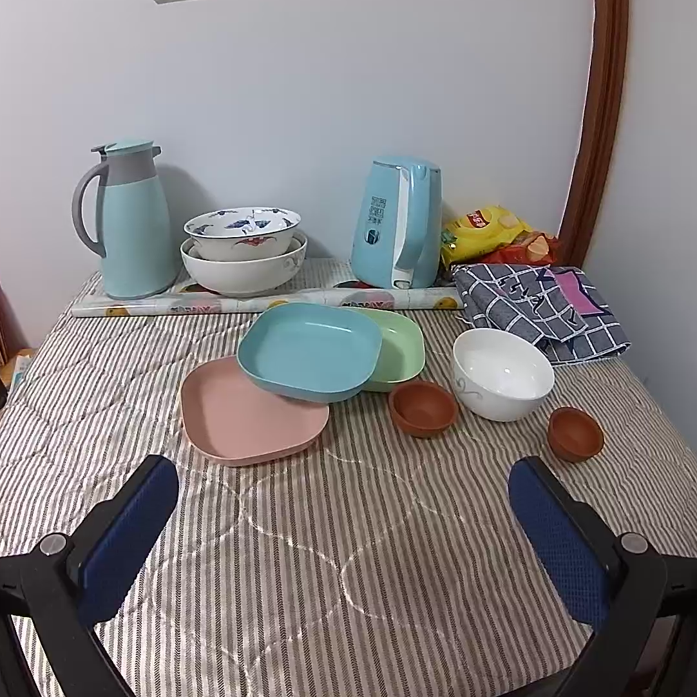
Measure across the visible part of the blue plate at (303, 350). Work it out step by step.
Real span ~ 14.5 cm
Edge pixels: (242, 337), (376, 364)
Apparent span = sqrt((376 - 242)**2 + (364 - 337)**2) = 137 px
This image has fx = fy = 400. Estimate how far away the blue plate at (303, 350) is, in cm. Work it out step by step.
Depth = focal length * real span / apparent span = 400 * 14.5 / 137 = 42.3 cm
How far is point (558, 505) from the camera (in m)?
0.08
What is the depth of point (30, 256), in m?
0.60
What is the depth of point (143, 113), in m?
0.52
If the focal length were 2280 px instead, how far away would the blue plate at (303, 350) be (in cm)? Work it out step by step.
Depth = focal length * real span / apparent span = 2280 * 14.5 / 137 = 241.3 cm
